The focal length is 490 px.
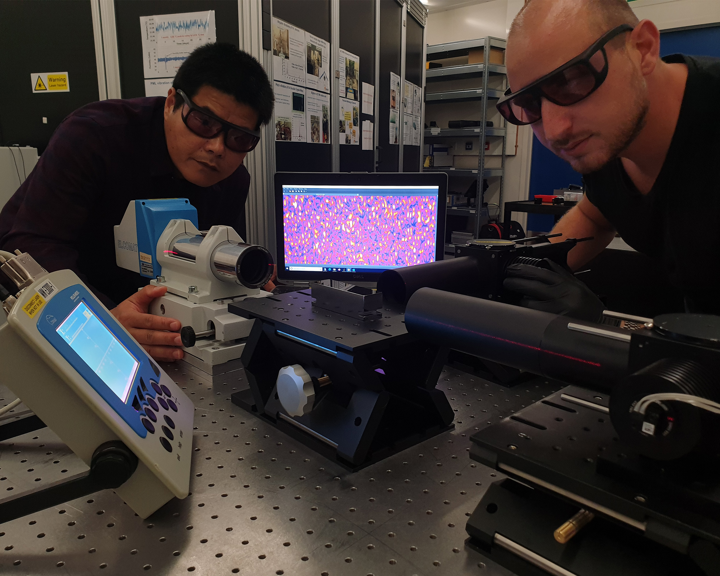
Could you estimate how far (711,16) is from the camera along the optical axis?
13.8 feet

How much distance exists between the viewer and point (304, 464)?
698 millimetres

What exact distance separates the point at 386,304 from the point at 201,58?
3.27 ft

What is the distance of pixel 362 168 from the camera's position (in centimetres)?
293

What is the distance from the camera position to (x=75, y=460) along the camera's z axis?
2.32 feet

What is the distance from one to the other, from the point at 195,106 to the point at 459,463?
111 cm

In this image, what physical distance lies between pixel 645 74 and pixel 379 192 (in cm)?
78

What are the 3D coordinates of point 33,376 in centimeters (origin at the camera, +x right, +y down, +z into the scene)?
(-34, 9, 50)

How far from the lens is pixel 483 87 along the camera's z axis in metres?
4.89

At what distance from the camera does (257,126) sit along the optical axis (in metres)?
1.41

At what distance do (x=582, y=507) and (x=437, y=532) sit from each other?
0.58 feet

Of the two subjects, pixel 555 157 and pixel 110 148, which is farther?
pixel 555 157

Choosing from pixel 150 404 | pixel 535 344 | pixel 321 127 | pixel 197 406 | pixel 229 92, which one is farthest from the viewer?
pixel 321 127

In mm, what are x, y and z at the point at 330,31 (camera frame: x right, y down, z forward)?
(-144, -1263, 2391)

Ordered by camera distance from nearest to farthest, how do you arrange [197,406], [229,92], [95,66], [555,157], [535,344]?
[535,344] < [197,406] < [229,92] < [95,66] < [555,157]

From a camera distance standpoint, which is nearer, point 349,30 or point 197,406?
point 197,406

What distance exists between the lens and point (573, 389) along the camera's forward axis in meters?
0.70

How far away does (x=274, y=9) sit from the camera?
2008 millimetres

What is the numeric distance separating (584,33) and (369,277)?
92cm

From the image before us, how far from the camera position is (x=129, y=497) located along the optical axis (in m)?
0.56

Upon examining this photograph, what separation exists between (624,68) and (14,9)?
236 cm

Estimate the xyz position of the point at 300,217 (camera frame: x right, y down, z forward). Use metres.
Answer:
(-0.19, -0.22, 1.54)

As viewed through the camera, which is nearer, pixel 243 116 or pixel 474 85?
pixel 243 116
